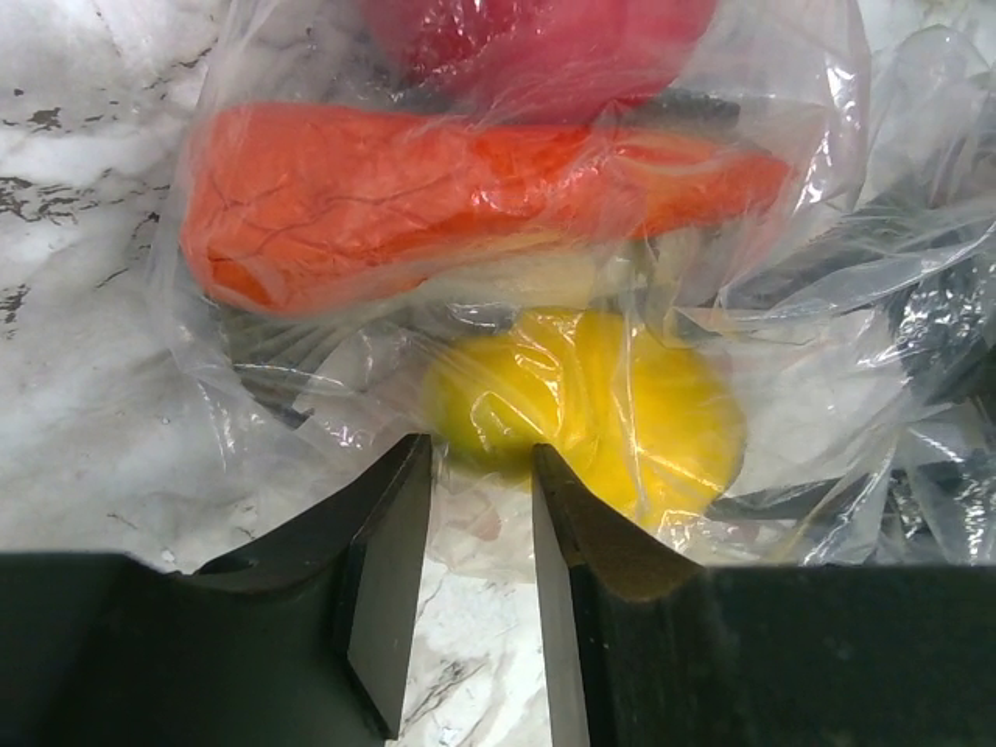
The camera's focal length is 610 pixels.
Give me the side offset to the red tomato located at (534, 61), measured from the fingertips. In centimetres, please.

1.4 centimetres right

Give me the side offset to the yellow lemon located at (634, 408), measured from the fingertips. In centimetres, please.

4.1 centimetres right

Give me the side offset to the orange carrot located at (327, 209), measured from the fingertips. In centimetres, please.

2.5 centimetres left

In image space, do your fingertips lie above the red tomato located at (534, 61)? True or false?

false

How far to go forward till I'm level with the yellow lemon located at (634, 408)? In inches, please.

0.6 inches

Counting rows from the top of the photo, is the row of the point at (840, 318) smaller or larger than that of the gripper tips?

smaller

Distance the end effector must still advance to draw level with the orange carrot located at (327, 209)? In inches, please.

0.5 inches

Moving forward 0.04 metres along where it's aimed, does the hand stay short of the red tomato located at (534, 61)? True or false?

true

